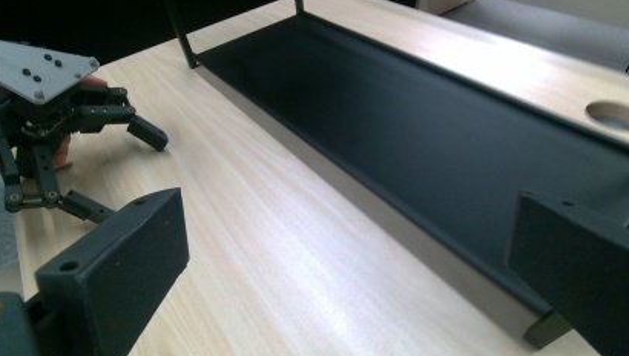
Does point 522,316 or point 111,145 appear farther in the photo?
point 111,145

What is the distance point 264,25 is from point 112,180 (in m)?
0.362

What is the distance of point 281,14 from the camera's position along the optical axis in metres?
0.574

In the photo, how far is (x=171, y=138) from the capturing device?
0.350 m

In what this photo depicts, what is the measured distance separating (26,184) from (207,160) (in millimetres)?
161

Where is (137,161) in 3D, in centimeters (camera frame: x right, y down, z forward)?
(-17.4, -1.6, 32.7)

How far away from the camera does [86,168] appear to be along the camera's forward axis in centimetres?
32.4

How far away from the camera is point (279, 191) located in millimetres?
291

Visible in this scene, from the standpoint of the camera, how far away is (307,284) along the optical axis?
22.9cm

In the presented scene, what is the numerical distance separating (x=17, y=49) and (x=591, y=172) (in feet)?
1.424

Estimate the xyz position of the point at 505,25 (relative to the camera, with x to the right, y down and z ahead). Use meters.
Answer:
(1.041, -0.833, 1.800)

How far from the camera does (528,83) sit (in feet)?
1.204

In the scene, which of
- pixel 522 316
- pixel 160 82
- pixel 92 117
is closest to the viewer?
pixel 522 316

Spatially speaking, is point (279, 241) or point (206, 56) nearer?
point (279, 241)

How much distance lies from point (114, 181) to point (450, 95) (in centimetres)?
34.3

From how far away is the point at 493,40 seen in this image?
0.441 meters

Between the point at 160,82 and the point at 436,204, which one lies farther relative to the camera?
the point at 160,82

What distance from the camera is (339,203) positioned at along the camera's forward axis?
0.279m

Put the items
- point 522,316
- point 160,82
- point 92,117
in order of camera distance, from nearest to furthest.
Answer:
point 522,316 → point 92,117 → point 160,82

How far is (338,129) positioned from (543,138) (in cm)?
18.3

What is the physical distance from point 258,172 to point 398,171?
0.125m

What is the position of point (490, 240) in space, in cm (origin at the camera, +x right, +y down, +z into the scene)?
(12.2, 4.3, 23.0)

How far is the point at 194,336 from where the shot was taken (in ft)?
0.683
